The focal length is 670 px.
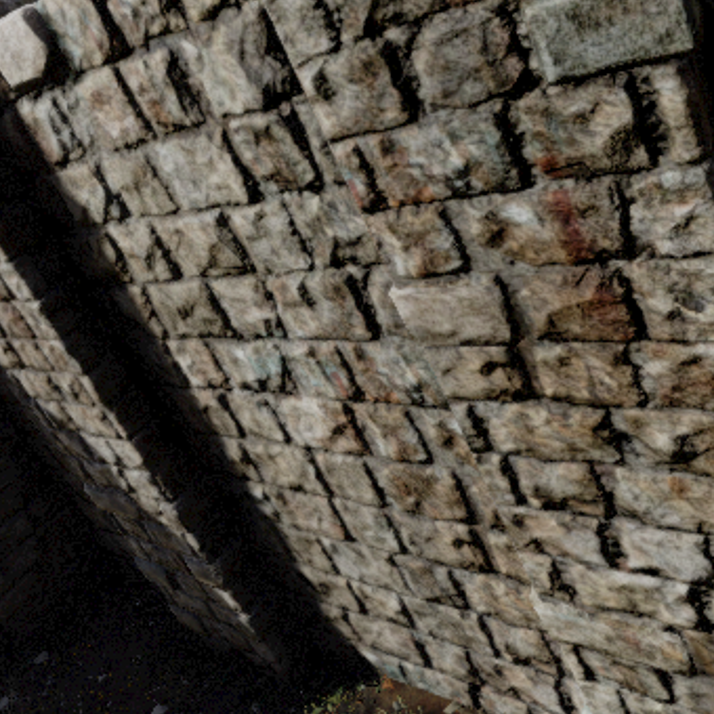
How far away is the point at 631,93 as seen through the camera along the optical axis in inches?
77.6

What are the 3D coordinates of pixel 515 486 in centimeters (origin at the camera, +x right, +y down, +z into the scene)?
(74, 58, 341)

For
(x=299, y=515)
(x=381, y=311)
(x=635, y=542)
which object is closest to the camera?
(x=635, y=542)

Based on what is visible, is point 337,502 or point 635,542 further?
point 337,502

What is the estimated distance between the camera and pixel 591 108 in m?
2.05

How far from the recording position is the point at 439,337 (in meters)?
2.98

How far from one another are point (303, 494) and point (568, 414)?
280 cm

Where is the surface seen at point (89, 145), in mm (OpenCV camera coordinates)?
(-1668, -1316, 3927)

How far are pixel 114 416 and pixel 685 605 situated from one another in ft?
12.7

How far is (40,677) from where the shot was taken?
8072mm

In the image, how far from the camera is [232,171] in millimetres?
3495

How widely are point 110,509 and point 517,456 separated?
4.42 m

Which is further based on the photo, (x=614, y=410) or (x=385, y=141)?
(x=614, y=410)

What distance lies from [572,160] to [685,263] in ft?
1.65

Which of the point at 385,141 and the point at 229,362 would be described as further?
the point at 229,362

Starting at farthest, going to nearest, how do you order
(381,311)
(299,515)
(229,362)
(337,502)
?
(299,515)
(337,502)
(229,362)
(381,311)

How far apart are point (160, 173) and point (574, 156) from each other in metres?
2.50

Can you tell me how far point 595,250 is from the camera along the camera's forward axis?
238 cm

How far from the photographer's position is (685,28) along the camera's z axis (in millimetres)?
1773

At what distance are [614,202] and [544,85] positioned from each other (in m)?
0.46

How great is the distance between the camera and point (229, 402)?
501 cm

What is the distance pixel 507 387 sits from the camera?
3014mm

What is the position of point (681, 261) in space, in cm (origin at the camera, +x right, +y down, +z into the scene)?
(107, -33, 227)
